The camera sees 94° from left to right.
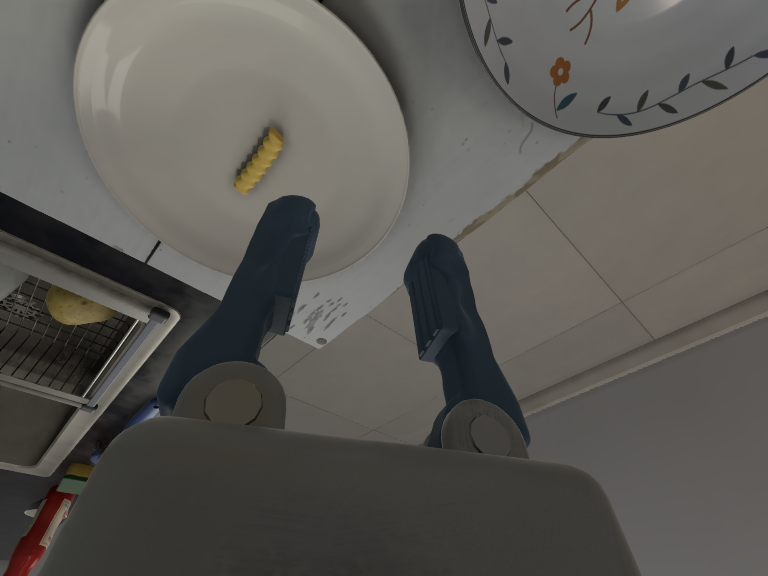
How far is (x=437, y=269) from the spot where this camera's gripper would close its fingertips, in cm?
2.7

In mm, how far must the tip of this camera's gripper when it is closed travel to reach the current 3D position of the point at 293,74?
144

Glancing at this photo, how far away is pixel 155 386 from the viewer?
549 millimetres

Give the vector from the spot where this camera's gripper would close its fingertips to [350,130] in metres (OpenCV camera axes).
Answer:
(-0.015, -0.085, 0.105)

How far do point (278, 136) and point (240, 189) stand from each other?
0.047 m

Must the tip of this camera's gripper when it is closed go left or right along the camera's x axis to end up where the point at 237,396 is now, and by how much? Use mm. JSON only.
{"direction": "left", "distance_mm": 19}

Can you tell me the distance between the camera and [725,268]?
1.444 m

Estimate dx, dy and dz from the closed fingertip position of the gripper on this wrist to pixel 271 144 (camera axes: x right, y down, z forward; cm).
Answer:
(-6.4, -7.6, 10.4)

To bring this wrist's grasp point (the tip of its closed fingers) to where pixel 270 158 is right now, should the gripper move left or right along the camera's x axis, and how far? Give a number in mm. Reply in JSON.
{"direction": "left", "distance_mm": 67}

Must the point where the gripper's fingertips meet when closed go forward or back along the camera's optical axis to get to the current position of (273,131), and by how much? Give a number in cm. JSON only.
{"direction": "forward", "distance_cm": 10.1}

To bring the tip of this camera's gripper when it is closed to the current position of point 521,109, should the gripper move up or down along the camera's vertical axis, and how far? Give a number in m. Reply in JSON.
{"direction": "up", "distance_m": 0.083}

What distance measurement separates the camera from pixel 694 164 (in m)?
1.133

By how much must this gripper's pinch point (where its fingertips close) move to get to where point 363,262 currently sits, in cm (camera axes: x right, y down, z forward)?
(-1.1, -0.8, 19.0)

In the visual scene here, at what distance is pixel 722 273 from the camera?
4.797ft

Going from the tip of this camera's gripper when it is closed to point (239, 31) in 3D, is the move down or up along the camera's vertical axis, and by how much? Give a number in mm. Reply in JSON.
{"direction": "up", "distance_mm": 121}

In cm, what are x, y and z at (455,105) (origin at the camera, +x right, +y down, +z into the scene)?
(4.5, -11.5, 22.7)

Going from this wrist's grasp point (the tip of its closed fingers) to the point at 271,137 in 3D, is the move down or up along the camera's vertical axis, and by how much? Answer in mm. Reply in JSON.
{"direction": "up", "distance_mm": 79}

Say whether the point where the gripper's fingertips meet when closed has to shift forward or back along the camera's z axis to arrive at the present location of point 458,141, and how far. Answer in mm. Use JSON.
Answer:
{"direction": "forward", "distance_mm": 120}
